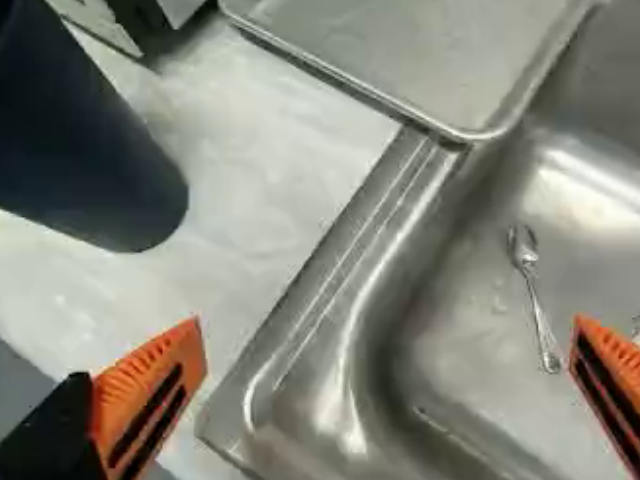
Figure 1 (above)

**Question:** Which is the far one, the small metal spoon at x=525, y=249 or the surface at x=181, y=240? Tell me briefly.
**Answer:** That's the small metal spoon at x=525, y=249.

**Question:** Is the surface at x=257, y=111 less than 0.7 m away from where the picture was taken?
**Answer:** Yes

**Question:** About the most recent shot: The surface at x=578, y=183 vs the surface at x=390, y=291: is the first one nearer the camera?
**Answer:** No

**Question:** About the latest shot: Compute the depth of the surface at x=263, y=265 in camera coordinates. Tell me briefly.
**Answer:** Roughly 0.316 m from the viewpoint.

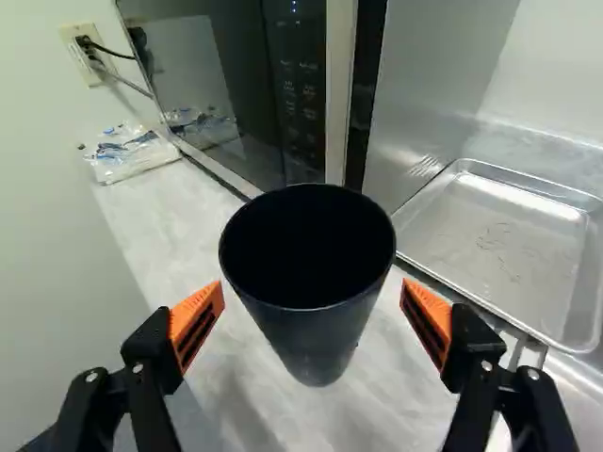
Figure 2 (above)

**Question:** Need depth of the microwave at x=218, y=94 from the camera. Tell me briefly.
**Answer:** 0.270 m from the camera.

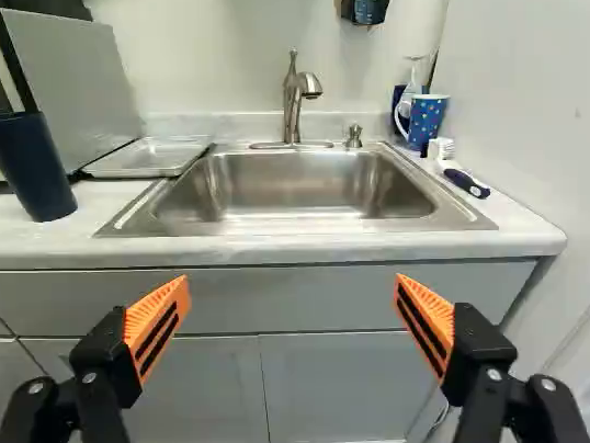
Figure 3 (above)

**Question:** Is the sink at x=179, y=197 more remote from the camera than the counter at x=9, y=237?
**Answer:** Yes

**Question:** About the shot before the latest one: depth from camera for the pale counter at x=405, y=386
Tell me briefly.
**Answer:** Maybe 0.209 m.

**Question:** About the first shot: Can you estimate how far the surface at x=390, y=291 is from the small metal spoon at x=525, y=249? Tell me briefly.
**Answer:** I'd say 0.256 m.

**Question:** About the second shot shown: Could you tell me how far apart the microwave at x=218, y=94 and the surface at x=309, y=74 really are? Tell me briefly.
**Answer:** It's about 0.165 m.

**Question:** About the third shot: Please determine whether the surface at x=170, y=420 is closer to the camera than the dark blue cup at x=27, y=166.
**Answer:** No

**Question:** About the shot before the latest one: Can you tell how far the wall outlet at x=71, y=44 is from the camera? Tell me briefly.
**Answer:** The depth is 0.422 m.

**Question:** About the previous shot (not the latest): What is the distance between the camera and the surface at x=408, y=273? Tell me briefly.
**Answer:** 0.295 m from the camera.

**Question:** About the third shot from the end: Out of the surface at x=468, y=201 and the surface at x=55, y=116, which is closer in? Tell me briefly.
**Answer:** That's the surface at x=55, y=116.

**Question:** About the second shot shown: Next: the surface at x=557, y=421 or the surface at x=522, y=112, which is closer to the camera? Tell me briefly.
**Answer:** I'd say the surface at x=557, y=421.

